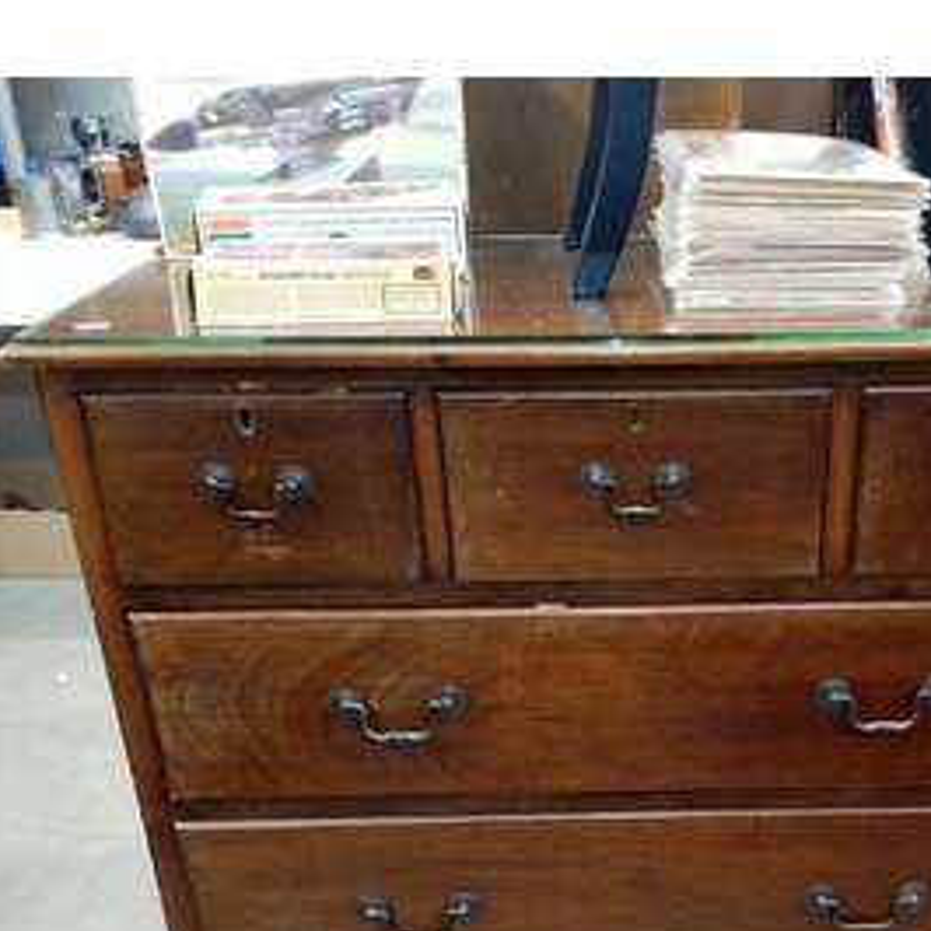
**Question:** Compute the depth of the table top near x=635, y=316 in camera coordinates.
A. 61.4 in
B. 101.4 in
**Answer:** A

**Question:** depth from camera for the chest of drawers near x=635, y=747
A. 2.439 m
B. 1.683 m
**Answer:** B

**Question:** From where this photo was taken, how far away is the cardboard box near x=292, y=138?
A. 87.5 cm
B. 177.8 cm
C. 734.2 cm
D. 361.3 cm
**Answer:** B

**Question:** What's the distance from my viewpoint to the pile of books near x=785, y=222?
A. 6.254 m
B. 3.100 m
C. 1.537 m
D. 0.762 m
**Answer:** C

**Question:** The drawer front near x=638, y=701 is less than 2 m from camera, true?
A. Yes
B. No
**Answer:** A

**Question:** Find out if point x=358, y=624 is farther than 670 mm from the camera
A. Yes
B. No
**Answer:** A

